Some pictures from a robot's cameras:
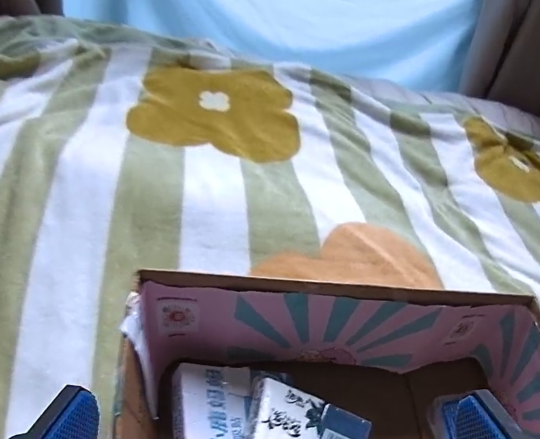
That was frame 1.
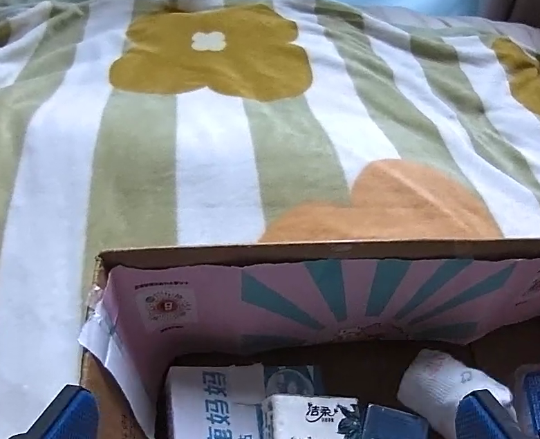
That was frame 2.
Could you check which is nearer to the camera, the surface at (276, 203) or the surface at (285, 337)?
surface at (285, 337)
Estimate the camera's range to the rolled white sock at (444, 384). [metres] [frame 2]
0.196
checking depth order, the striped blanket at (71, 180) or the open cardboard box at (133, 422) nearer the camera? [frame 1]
open cardboard box
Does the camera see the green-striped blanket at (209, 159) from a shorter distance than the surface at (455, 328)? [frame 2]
nope
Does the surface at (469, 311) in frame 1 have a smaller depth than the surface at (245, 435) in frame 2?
nope
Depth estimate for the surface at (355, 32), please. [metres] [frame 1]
1.017
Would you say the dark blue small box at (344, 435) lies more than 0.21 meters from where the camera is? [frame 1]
yep
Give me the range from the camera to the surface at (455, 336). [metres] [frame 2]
0.254
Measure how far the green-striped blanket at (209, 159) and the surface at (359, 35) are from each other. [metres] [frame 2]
0.379
